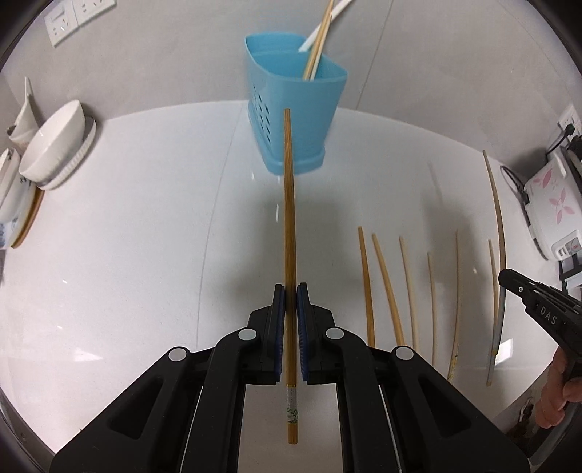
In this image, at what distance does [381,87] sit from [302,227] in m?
0.279

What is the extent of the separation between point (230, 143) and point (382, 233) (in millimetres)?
238

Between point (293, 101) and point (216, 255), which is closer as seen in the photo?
point (293, 101)

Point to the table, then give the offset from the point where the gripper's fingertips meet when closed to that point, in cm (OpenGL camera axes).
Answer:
[127, 255], offset (-19.4, 1.7, -8.8)

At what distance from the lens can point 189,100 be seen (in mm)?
312

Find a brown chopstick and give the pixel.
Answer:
(290, 218)

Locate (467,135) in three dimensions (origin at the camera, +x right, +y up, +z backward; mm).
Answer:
(398, 233, -335)

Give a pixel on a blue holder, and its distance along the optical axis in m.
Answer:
(295, 109), 0.186 m

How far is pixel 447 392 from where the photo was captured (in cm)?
4.2

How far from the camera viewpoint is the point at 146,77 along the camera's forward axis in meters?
0.242

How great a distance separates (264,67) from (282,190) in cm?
15.5

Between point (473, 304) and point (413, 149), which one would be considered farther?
point (413, 149)

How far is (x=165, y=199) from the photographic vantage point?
0.818 feet

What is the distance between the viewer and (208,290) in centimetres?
21.7

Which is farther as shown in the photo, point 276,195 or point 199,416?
point 276,195

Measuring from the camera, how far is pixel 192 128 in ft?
0.977

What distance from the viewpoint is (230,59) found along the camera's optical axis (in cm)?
24.6

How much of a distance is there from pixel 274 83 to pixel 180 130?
0.208 meters

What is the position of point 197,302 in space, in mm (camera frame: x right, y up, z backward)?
(-94, -64, -211)

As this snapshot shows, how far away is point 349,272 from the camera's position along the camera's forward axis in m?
0.238
